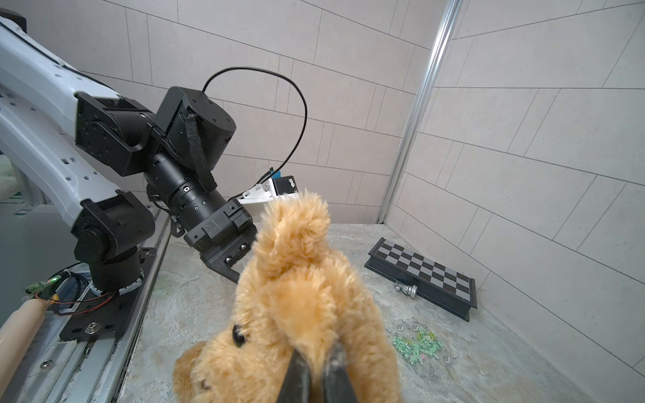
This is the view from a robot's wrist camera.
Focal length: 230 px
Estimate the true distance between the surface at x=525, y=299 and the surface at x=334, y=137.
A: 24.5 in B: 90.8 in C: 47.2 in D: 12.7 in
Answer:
A: 24.5 in
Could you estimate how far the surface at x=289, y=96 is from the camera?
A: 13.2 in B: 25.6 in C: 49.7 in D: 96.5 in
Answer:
B: 25.6 in
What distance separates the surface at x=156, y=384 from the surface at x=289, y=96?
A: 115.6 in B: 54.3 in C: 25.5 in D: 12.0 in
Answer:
C: 25.5 in
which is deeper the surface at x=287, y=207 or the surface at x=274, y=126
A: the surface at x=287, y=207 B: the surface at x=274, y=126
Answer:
B: the surface at x=274, y=126
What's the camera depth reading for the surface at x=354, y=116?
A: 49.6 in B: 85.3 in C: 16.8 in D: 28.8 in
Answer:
D: 28.8 in
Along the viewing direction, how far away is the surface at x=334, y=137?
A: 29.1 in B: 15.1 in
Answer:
A: 29.1 in
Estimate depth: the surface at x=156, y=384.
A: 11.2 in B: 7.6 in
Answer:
A: 11.2 in
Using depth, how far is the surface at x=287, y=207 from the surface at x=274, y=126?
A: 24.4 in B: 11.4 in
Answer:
A: 24.4 in
